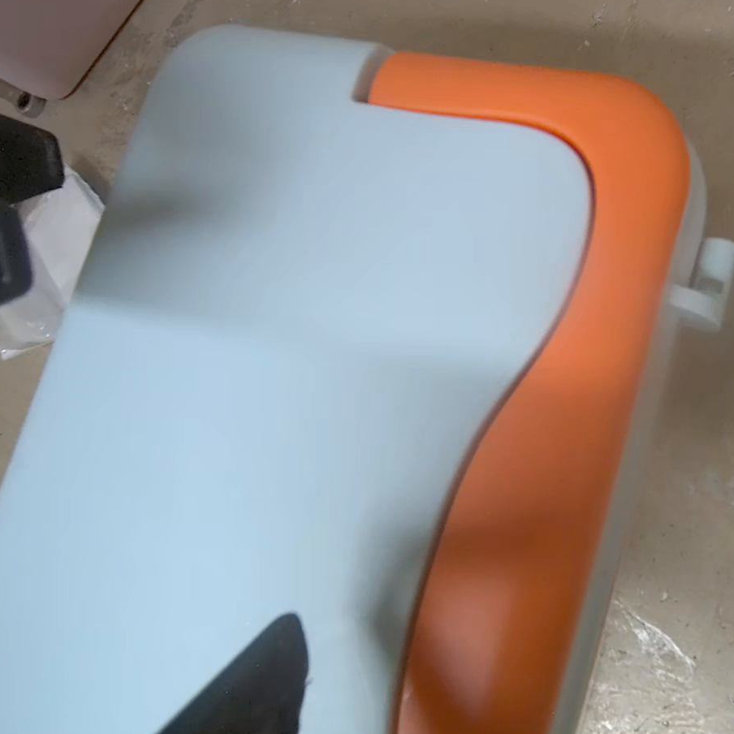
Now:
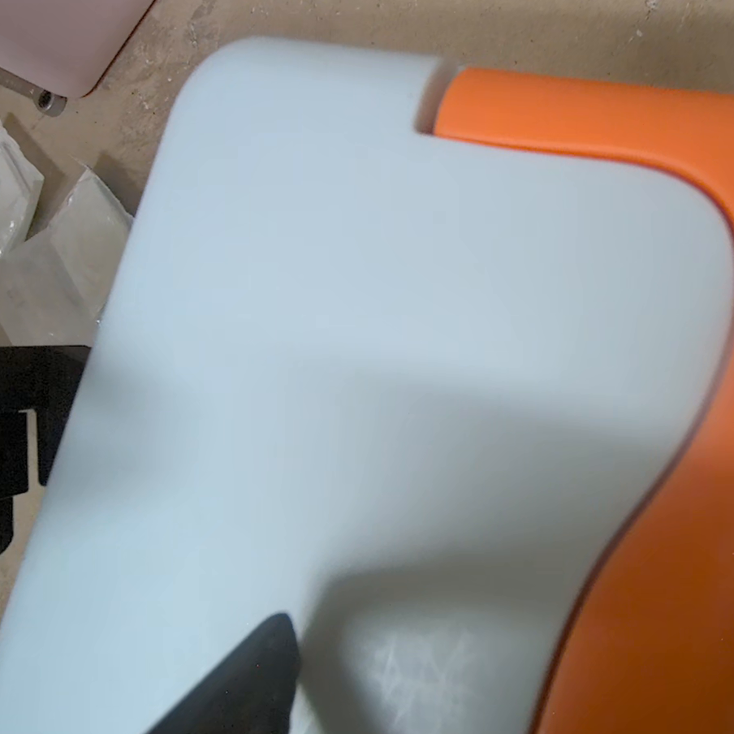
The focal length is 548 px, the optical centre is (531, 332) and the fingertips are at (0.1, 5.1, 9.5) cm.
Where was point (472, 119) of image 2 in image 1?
[399, 90]
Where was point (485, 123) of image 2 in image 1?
[408, 93]
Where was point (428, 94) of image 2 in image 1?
[364, 71]
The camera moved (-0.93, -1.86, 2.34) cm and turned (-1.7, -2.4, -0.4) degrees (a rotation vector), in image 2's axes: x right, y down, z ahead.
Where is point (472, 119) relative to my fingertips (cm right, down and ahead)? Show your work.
In image 1: (399, 90)
Lens distortion: small, but non-square pixels can throw off triangulation
Estimated depth ≈ 10.3 cm
Right of the camera ≈ -1.1 cm
Down from the camera ≈ -3.7 cm
From the fingertips = (right, down, depth) - fingertips = (-1.1, -3.7, 10.3) - (0.1, 5.1, 9.5) = (-1.2, -8.8, 0.8) cm
If I closed now, would that point be between the fingertips? no
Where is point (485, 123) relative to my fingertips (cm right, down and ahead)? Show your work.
In image 1: (408, 93)
Lens distortion: small, but non-square pixels can throw off triangulation
Estimated depth ≈ 10.2 cm
Right of the camera ≈ -0.9 cm
Down from the camera ≈ -3.6 cm
From the fingertips = (right, down, depth) - fingertips = (-0.9, -3.6, 10.2) - (0.1, 5.1, 9.5) = (-1.0, -8.7, 0.7) cm
If I closed now, would that point be between the fingertips? no
